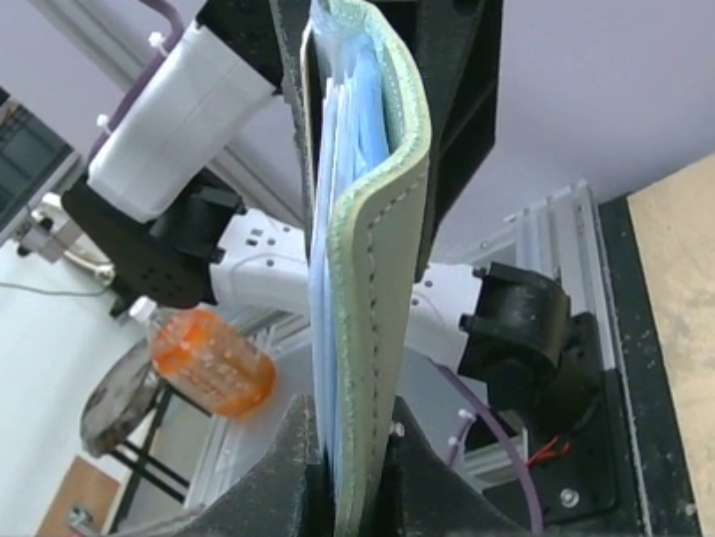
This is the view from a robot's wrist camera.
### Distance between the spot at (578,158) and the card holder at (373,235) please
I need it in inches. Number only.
28.3

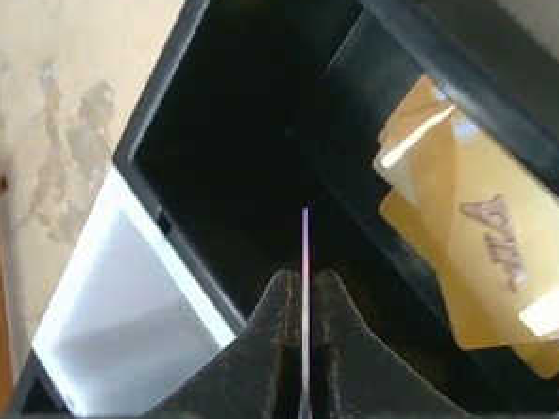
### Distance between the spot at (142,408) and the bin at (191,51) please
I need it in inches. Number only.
6.9

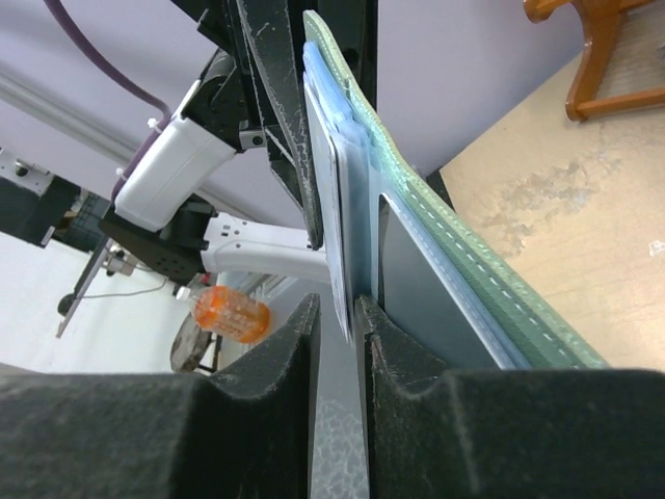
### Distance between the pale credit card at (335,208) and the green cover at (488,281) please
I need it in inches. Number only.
2.4

